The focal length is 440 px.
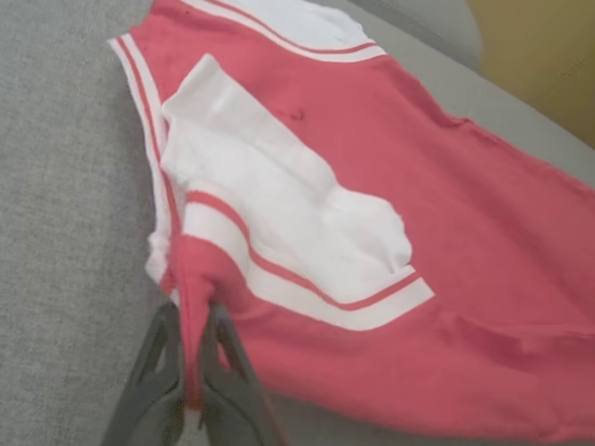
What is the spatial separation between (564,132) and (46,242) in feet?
1.84

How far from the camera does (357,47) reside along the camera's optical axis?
0.32 meters

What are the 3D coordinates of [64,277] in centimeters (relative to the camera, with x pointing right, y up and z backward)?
(-8.3, -1.9, -14.3)

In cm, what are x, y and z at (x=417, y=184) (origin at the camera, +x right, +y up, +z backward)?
(6.9, 2.2, -29.0)

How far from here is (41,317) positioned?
13.3 cm

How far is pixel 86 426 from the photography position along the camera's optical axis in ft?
0.42

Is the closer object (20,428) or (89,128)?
(20,428)

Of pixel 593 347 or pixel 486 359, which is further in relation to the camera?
pixel 593 347

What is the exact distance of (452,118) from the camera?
350mm

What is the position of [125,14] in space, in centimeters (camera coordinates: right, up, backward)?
(-9.1, 11.2, -23.2)

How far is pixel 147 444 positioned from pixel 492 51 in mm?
869

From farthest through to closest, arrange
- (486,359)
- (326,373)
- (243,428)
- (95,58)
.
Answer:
(486,359) > (95,58) > (326,373) > (243,428)

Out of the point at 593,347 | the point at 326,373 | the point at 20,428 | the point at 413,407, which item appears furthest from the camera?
the point at 593,347

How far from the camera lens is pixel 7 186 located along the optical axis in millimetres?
146

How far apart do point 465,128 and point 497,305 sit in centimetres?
14.5

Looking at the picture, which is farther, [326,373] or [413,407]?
[413,407]

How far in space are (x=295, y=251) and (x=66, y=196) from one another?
9.7 centimetres

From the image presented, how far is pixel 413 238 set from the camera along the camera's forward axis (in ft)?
0.85

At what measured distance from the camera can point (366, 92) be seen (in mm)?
307

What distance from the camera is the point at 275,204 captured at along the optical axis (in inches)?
7.93

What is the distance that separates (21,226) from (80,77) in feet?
0.27

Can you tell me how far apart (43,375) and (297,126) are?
182 millimetres

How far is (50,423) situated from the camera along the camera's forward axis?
121mm
